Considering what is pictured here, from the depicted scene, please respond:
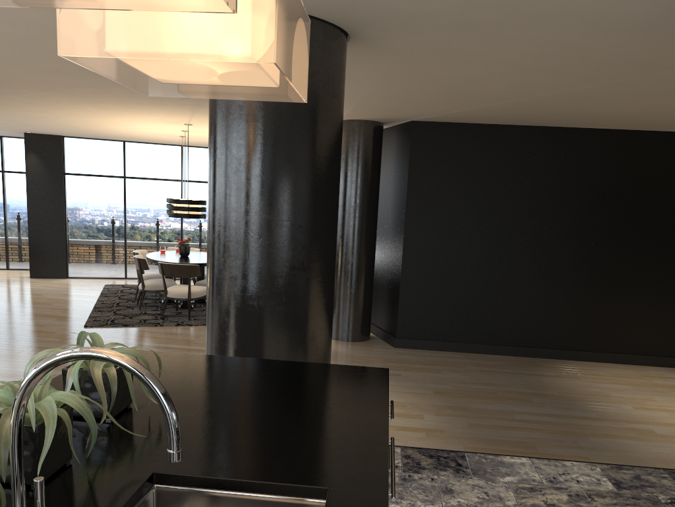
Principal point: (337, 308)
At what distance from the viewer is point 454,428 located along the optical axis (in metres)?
4.69

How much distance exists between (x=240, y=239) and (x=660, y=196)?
5542 mm

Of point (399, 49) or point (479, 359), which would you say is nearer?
point (399, 49)

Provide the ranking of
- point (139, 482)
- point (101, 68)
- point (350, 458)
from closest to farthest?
1. point (139, 482)
2. point (350, 458)
3. point (101, 68)

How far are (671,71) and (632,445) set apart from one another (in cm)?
274

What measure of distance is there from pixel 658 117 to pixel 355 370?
5.10 metres

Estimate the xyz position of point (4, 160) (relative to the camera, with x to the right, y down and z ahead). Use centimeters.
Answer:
(-684, -306, 1195)

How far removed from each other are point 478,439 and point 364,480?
130 inches

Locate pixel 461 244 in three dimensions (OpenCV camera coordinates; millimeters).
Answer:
(1488, -778, 7005)

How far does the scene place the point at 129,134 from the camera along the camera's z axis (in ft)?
33.3

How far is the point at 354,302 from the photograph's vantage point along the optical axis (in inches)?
290

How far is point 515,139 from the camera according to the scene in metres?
6.75

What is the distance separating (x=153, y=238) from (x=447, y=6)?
998 cm

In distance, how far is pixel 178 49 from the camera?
141 centimetres

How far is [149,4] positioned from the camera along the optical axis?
1044 millimetres

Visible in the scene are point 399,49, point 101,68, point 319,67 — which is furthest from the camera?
point 399,49

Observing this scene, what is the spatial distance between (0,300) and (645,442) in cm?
885

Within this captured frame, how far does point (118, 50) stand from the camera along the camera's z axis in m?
1.42

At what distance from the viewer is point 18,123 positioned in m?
9.41

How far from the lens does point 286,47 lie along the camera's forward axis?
151 centimetres

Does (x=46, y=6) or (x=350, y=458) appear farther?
(x=350, y=458)

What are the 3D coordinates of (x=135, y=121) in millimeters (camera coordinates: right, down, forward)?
(-2872, -2672, 8273)

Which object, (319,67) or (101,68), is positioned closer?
(101,68)
